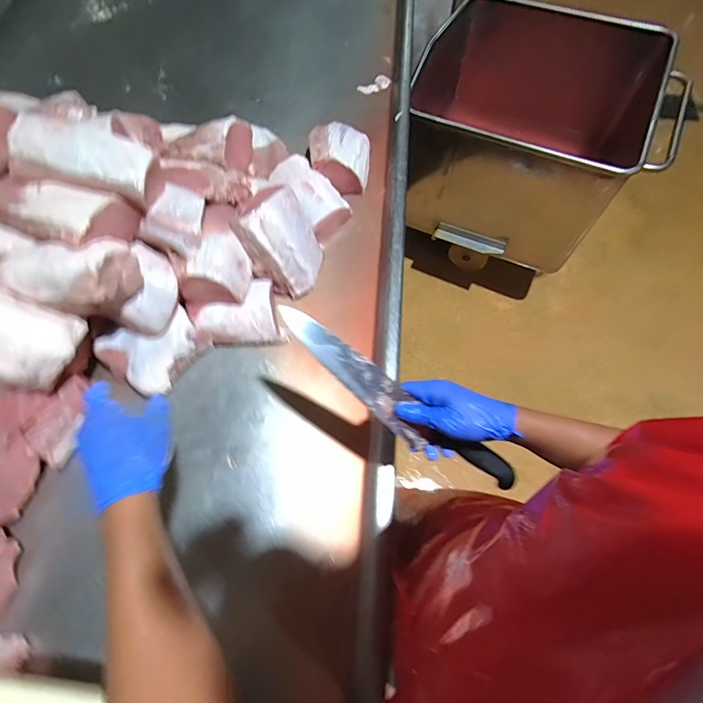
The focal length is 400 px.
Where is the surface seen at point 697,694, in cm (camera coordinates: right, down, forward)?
(12.3, 12.2, 14.3)

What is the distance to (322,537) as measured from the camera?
60.1 cm

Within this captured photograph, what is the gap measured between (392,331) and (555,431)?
1.069 feet

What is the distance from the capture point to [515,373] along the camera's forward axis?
5.429 feet

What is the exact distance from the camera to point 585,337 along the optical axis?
168.0 cm

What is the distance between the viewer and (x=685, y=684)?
0.483ft

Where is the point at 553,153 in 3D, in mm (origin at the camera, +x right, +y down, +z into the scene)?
(541, -527, 1074)

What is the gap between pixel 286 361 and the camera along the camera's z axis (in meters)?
0.702

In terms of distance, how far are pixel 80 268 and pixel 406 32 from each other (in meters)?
1.044

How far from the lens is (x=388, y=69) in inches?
40.23

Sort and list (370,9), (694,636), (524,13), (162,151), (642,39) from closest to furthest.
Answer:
(694,636) < (162,151) < (370,9) < (642,39) < (524,13)

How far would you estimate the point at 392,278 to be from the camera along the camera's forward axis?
0.737m

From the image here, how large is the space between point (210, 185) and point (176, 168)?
69 millimetres

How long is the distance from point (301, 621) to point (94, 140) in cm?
73.2

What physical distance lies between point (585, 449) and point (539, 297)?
1.416 meters

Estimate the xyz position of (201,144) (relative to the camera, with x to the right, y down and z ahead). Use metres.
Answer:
(-0.268, -0.369, 0.713)

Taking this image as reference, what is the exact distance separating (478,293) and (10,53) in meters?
1.758

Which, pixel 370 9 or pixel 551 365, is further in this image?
pixel 551 365

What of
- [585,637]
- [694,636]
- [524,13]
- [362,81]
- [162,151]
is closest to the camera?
[694,636]

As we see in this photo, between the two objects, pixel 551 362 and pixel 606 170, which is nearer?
pixel 606 170

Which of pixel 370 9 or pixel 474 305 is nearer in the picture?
pixel 370 9

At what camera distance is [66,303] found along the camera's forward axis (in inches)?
22.19

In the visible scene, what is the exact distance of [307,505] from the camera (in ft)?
2.022
